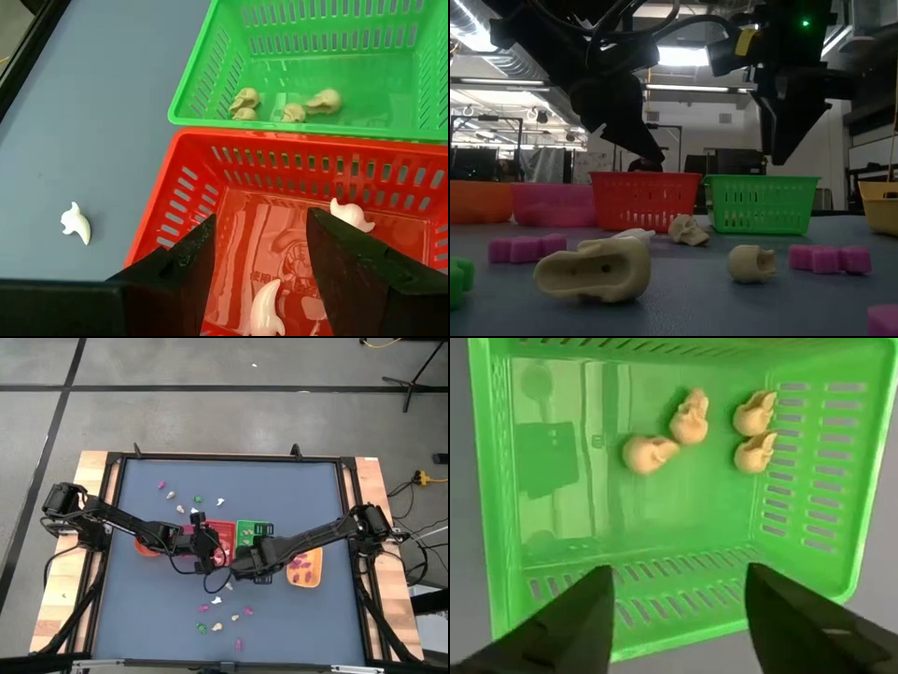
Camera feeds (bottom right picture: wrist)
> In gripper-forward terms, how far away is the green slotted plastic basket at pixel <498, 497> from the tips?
0.007 metres in the pointing direction.
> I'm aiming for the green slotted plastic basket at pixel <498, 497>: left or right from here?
I'd say left.
